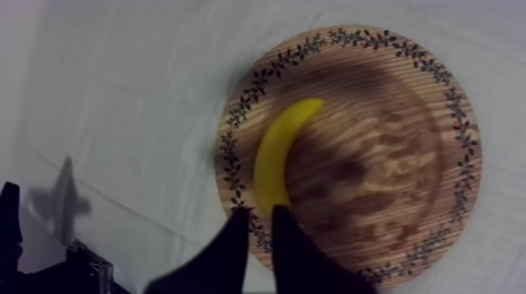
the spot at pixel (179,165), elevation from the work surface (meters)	0.00
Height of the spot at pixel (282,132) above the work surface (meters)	0.03
